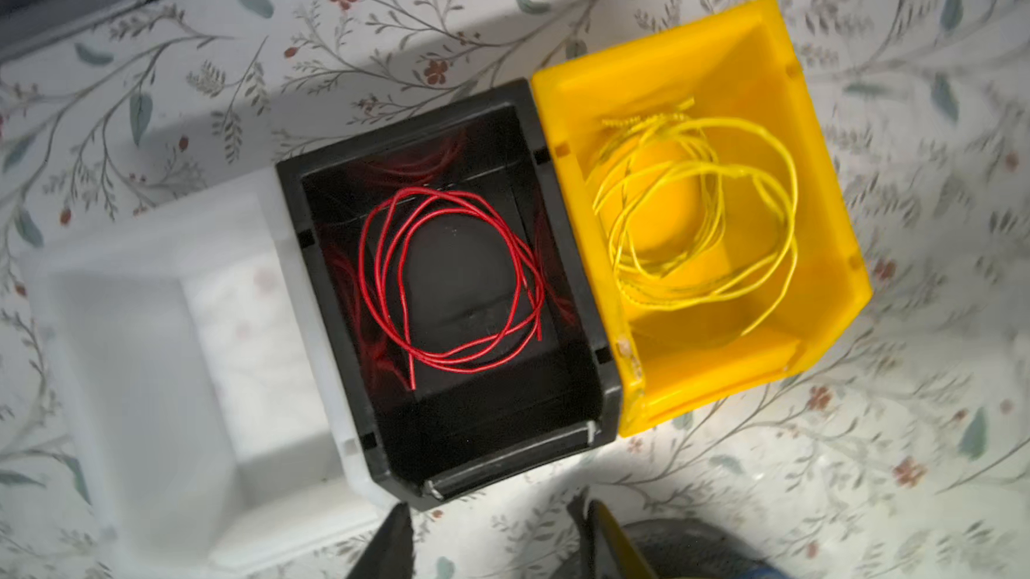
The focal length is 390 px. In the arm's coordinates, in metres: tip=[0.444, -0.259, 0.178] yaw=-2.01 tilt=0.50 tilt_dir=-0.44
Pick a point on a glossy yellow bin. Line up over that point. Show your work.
Glossy yellow bin: pixel (726, 62)
Going straight down, the gripper lands at: (491, 395)
Gap right in the picture ≈ 0.121 m
Gap up in the picture ≈ 0.170 m
Picture right, in the arm's axes = (cos(yaw), sin(yaw)) = (cos(-2.01), sin(-2.01)) = (-0.425, -0.905)
Picture up, in the arm's axes = (-sin(yaw), cos(yaw)) = (0.905, -0.425)
Move = gap right * picture right + gap up * picture up = 0.121 * (-0.425, -0.905) + 0.170 * (0.905, -0.425) = (0.102, -0.182) m
New position = tip + move = (0.444, -0.259) + (0.102, -0.182) = (0.546, -0.441) m
Distance to move = sqrt(0.102^2 + (-0.182)^2) = 0.209 m
Already lined up (within 0.02 m)? 0.209 >= 0.02, so no
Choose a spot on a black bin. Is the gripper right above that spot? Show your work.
Black bin: pixel (454, 434)
Going straight down, the gripper lands at: (491, 395)
Gap right in the picture ≈ -0.023 m
Gap up in the picture ≈ -0.022 m
Picture right, in the arm's axes = (cos(yaw), sin(yaw)) = (cos(-2.01), sin(-2.01)) = (-0.425, -0.905)
Picture up, in the arm's axes = (-sin(yaw), cos(yaw)) = (0.905, -0.425)
Move = gap right * picture right + gap up * picture up = -0.023 * (-0.425, -0.905) + (-0.022) * (0.905, -0.425) = (-0.010, 0.030) m
New position = tip + move = (0.444, -0.259) + (-0.010, 0.030) = (0.434, -0.229) m
Distance to move = sqrt((-0.010)^2 + 0.030^2) = 0.032 m
Lined up (within 0.02 m)? 0.032 >= 0.02, so no
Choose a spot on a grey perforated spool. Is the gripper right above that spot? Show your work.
Grey perforated spool: pixel (684, 548)
Going straight down, the gripper lands at: (491, 395)
Gap right in the picture ≈ 0.125 m
Gap up in the picture ≈ -0.094 m
Picture right, in the arm's axes = (cos(yaw), sin(yaw)) = (cos(-2.01), sin(-2.01)) = (-0.425, -0.905)
Picture up, in the arm's axes = (-sin(yaw), cos(yaw)) = (0.905, -0.425)
Move = gap right * picture right + gap up * picture up = 0.125 * (-0.425, -0.905) + (-0.094) * (0.905, -0.425) = (-0.138, -0.073) m
New position = tip + move = (0.444, -0.259) + (-0.138, -0.073) = (0.306, -0.332) m
Distance to move = sqrt((-0.138)^2 + (-0.073)^2) = 0.156 m
Lined up (within 0.02 m)? 0.156 >= 0.02, so no
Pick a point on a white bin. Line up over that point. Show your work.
White bin: pixel (178, 315)
Going straight down, the gripper lands at: (491, 395)
Gap right in the picture ≈ -0.188 m
Gap up in the picture ≈ 0.049 m
Picture right, in the arm's axes = (cos(yaw), sin(yaw)) = (cos(-2.01), sin(-2.01)) = (-0.425, -0.905)
Picture up, in the arm's axes = (-sin(yaw), cos(yaw)) = (0.905, -0.425)
Move = gap right * picture right + gap up * picture up = -0.188 * (-0.425, -0.905) + 0.049 * (0.905, -0.425) = (0.124, 0.149) m
New position = tip + move = (0.444, -0.259) + (0.124, 0.149) = (0.568, -0.110) m
Distance to move = sqrt(0.124^2 + 0.149^2) = 0.194 m
Already lined up (within 0.02 m)? 0.194 >= 0.02, so no
